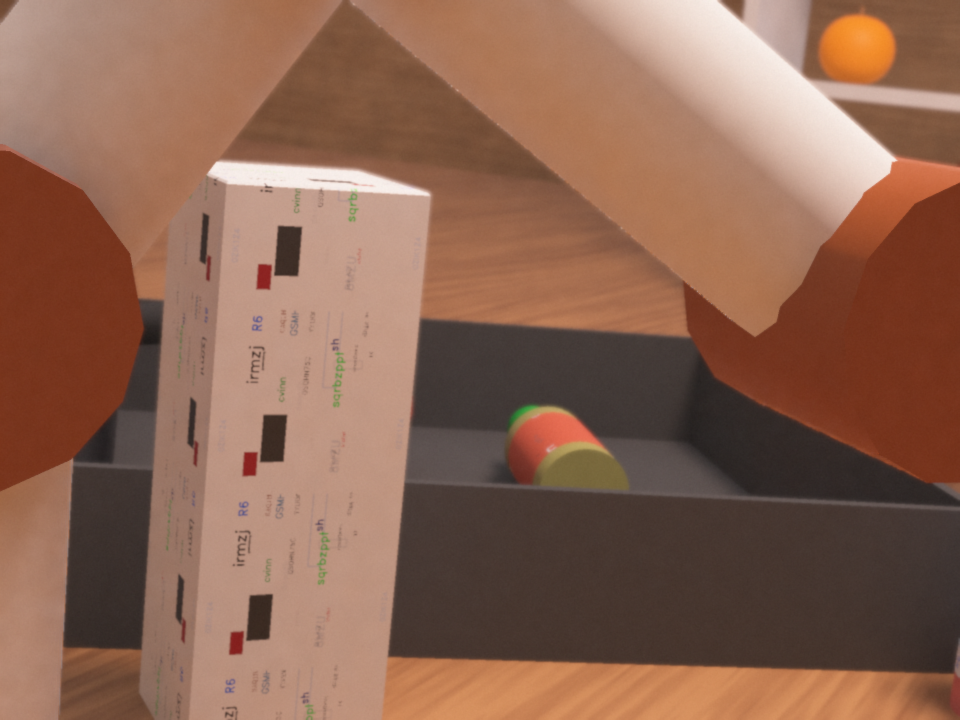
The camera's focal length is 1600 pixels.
lens-to-point at x=747, y=612 distance:
68.6 cm
camera-to-box located at x=281, y=444 distance:
52.9 cm
Euclidean the point at x=747, y=612–the box located at x=281, y=444:
25.2 cm
depth offset the point at x=213, y=682 relative to the point at x=106, y=95:
15.6 cm
camera range to the point at x=267, y=382:
52.3 cm
the point at x=370, y=187 camera distance:
53.1 cm
the point at x=1, y=426 distance from viewpoint:
37.6 cm
the point at x=908, y=306 distance from lens:
40.5 cm
